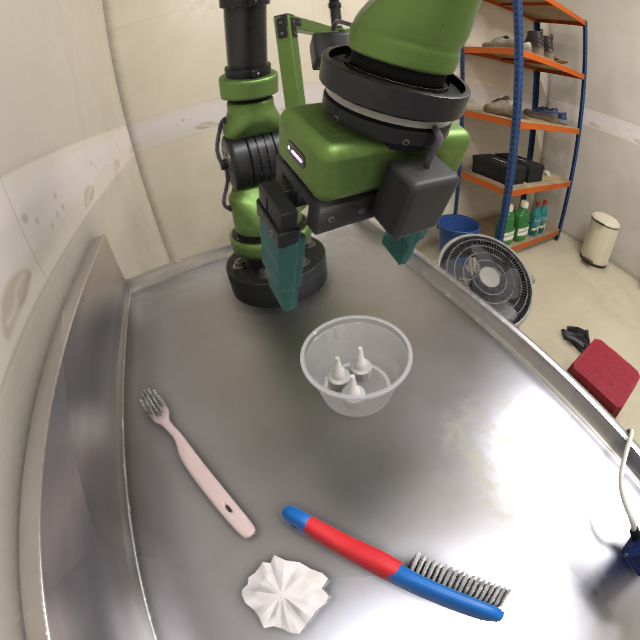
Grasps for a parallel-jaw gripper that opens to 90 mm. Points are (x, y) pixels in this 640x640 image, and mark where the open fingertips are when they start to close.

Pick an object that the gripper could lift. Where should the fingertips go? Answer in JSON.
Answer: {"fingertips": [[376, 590], [400, 550]]}

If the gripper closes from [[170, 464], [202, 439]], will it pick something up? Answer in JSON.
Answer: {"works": true}

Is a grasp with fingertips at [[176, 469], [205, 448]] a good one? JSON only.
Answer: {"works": true}

